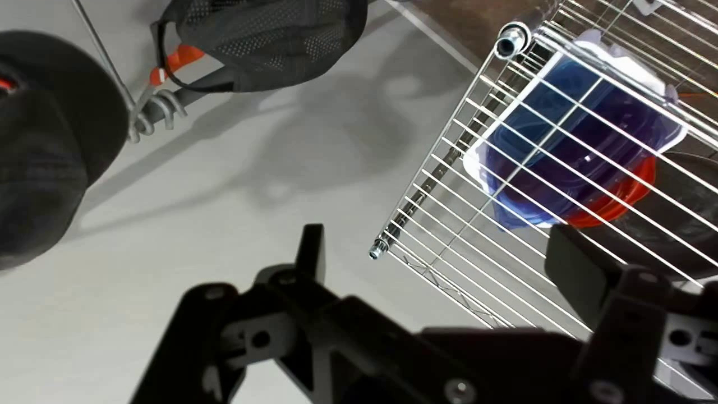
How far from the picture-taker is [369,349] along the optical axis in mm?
82

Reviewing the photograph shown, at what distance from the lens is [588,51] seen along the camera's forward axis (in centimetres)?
53.1

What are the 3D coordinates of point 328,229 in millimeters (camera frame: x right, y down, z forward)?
(-67, 55, 838)

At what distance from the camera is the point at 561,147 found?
0.569 m

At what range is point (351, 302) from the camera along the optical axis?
9.7 centimetres

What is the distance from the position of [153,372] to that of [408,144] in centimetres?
100.7

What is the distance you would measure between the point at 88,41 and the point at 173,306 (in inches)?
22.81

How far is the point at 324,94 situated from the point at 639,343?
1.004 metres

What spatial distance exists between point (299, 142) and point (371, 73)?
0.361 metres

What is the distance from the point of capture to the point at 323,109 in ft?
3.290

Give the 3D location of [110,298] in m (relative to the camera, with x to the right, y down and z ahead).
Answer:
(-0.381, 0.146, 0.623)

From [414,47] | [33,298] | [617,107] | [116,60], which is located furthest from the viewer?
[414,47]

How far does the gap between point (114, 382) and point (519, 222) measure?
652 millimetres

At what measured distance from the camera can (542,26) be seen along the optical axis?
38.0 cm

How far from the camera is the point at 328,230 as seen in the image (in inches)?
32.98

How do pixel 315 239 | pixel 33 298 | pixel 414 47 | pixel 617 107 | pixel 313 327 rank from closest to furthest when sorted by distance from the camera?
pixel 313 327 < pixel 315 239 < pixel 617 107 < pixel 33 298 < pixel 414 47

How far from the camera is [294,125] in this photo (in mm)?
938

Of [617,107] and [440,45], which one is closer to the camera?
[617,107]

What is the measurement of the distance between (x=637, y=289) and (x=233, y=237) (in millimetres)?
709

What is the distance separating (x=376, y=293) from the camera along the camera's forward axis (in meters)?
0.807

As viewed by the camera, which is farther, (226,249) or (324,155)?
(324,155)

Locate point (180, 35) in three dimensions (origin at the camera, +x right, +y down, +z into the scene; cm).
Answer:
(-16.2, -15.0, 36.9)

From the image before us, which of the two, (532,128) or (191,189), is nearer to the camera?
(532,128)
